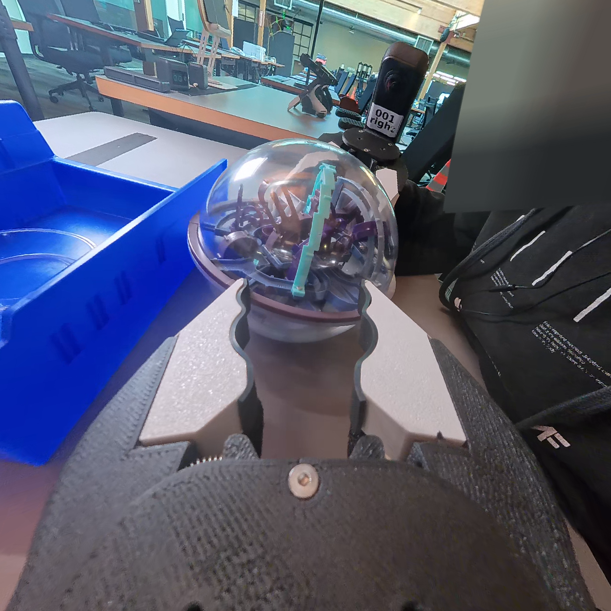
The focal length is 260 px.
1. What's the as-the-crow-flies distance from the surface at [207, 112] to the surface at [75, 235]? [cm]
My estimate is 55.8 cm.
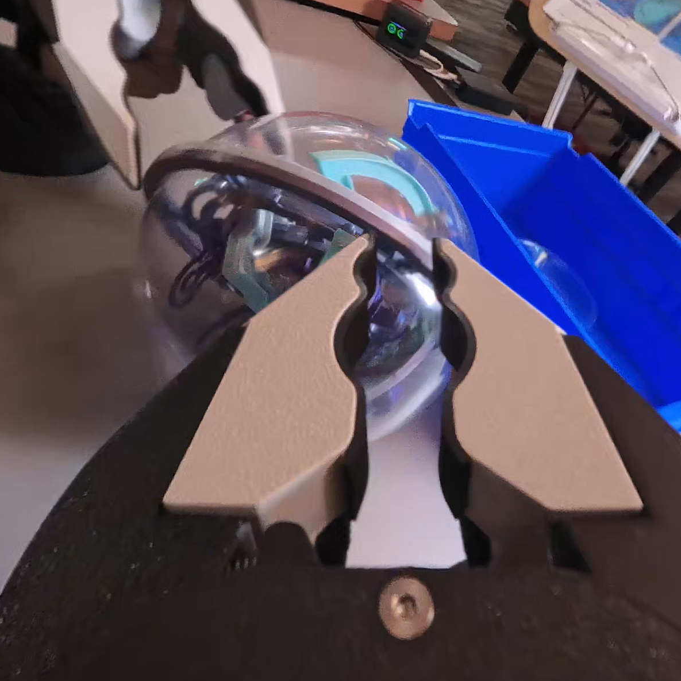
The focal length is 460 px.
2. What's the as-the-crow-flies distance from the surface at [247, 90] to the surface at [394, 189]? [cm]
My estimate is 13.8 cm.
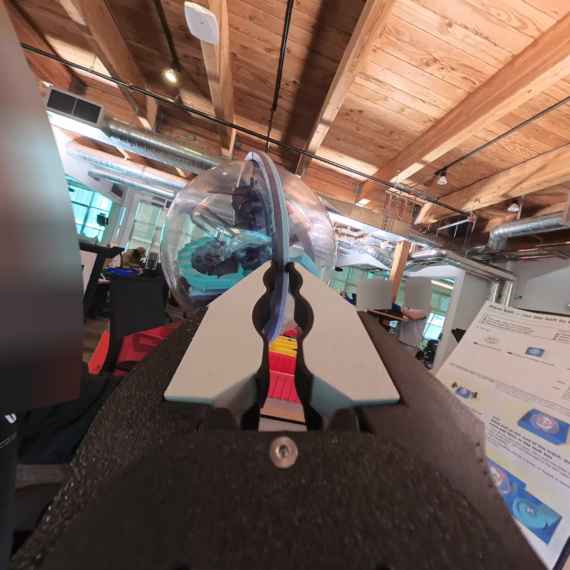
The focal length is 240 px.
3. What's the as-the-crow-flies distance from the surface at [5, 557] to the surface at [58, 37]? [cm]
My estimate is 494.5 cm.
